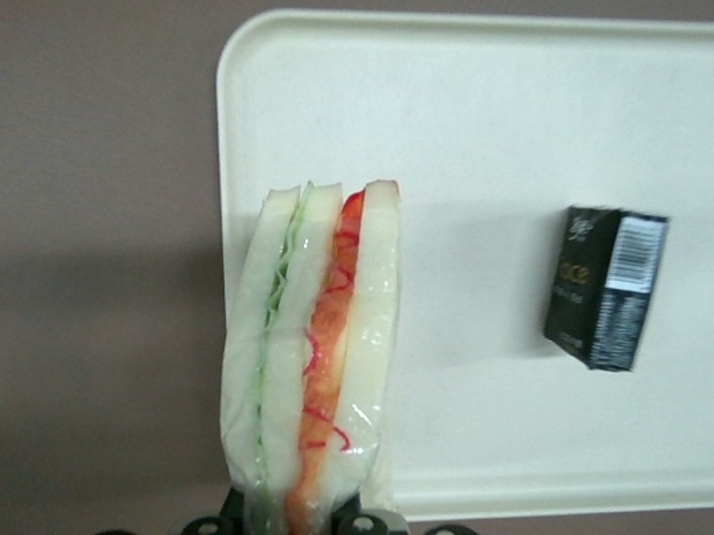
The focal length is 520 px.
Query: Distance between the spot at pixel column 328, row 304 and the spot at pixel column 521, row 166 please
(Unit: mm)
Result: around 178 millimeters
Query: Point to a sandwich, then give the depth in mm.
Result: column 315, row 356, 134 millimeters
